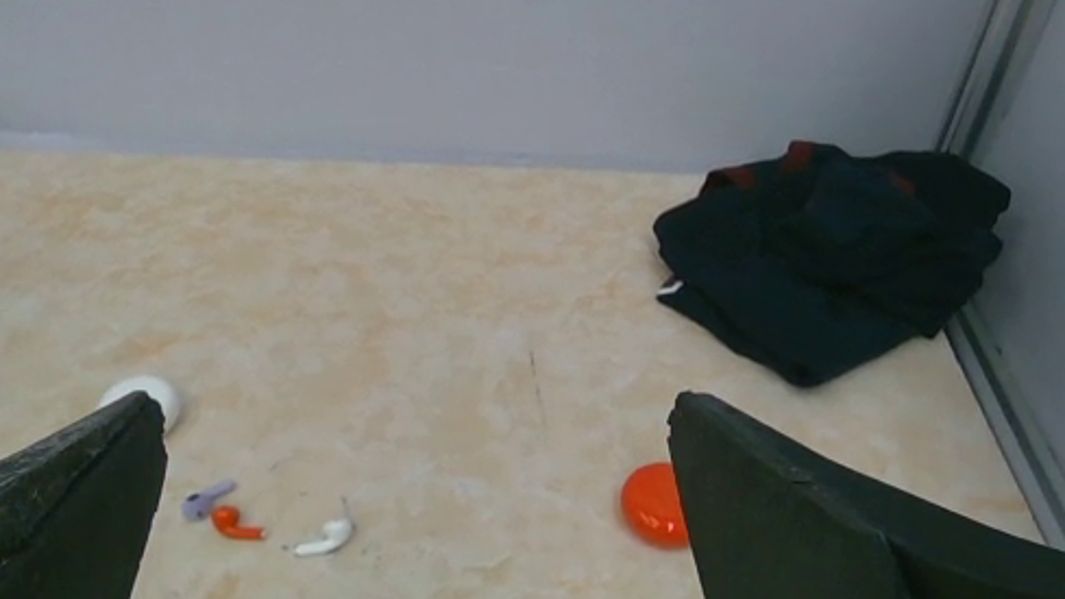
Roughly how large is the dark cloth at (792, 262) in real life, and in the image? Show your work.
True span ≈ 20.9 cm
Edges: (660, 251), (982, 278)
Apparent span = √((982 − 660)² + (278 − 251)²) = 323 px
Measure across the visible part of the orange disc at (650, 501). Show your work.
True span ≈ 4.3 cm
Edges: (642, 466), (660, 544)
Apparent span = √((660 − 642)² + (544 − 466)²) = 80 px
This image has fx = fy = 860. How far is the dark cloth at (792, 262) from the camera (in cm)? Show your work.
Depth = focal length × true span / apparent span = 860 × 20.9 / 323 = 55.6 cm
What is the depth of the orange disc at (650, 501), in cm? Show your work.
Depth = focal length × true span / apparent span = 860 × 4.3 / 80 = 46.2 cm
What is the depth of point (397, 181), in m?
0.734
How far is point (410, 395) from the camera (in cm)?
54.1
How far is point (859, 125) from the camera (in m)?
0.693
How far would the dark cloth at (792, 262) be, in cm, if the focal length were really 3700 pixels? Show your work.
Depth = focal length × true span / apparent span = 3700 × 20.9 / 323 = 239.4 cm
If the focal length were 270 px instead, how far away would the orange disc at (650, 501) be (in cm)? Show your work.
Depth = focal length × true span / apparent span = 270 × 4.3 / 80 = 14.5 cm
